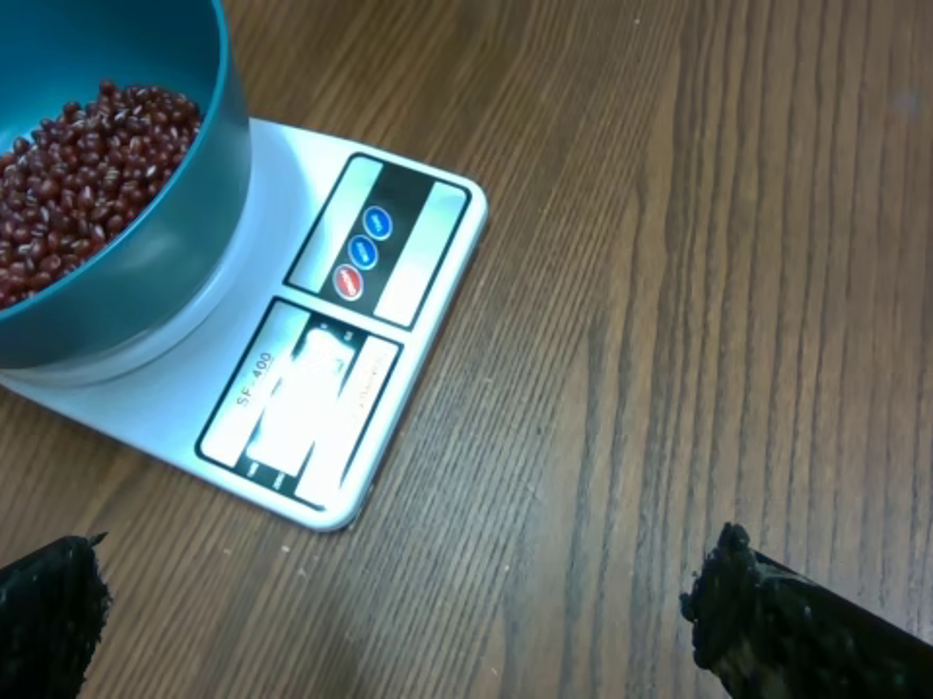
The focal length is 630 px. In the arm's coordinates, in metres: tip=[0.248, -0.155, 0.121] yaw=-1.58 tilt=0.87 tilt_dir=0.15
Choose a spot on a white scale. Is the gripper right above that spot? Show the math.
White scale: pixel (352, 332)
Spot straight below the gripper: (478, 600)
Gap right in the picture ≈ -0.044 m
Gap up in the picture ≈ 0.095 m
Picture right, in the arm's axes = (cos(yaw), sin(yaw)) = (cos(-1.58), sin(-1.58)) = (-0.009, -1.000)
Picture up, in the arm's axes = (-sin(yaw), cos(yaw)) = (1.000, -0.009)
Move = gap right × picture right + gap up × picture up = -0.044 × (-0.009, -1.000) + 0.095 × (1.000, -0.009) = (0.095, 0.043) m
Target = tip + move = (0.248, -0.155) + (0.095, 0.043) = (0.343, -0.112) m
Distance to move = √(0.095² + 0.043²) = 0.104 m
Lined up (within 0.02 m)? 0.104 ≥ 0.02, so no
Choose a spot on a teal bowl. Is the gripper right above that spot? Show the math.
Teal bowl: pixel (131, 292)
Spot straight below the gripper: (478, 600)
Gap right in the picture ≈ -0.094 m
Gap up in the picture ≈ 0.082 m
Picture right, in the arm's axes = (cos(yaw), sin(yaw)) = (cos(-1.58), sin(-1.58)) = (-0.009, -1.000)
Picture up, in the arm's axes = (-sin(yaw), cos(yaw)) = (1.000, -0.009)
Move = gap right × picture right + gap up × picture up = -0.094 × (-0.009, -1.000) + 0.082 × (1.000, -0.009) = (0.083, 0.093) m
Target = tip + move = (0.248, -0.155) + (0.083, 0.093) = (0.331, -0.062) m
Distance to move = √(0.083² + 0.093²) = 0.125 m
Lined up (within 0.02 m)? 0.125 ≥ 0.02, so no
